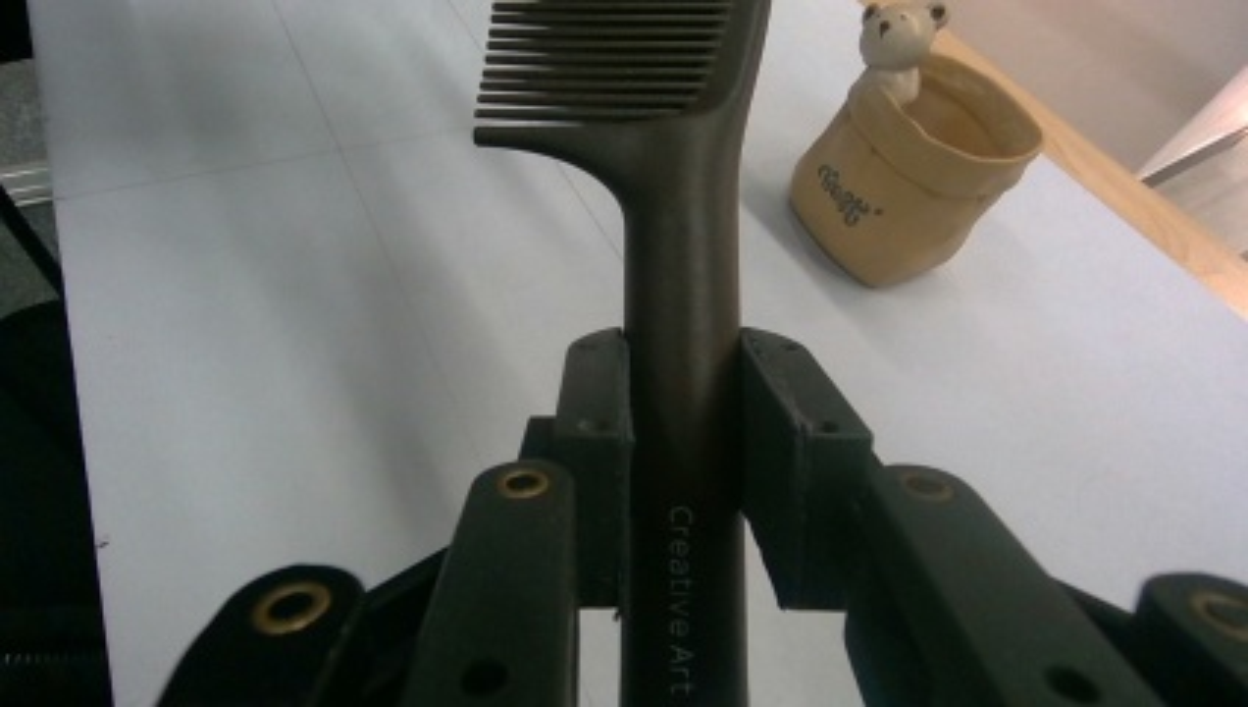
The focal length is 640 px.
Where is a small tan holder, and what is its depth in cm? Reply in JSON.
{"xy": [902, 172], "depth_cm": 25.6}
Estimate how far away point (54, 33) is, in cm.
29.8
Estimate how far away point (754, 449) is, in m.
0.09
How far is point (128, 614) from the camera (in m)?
0.17
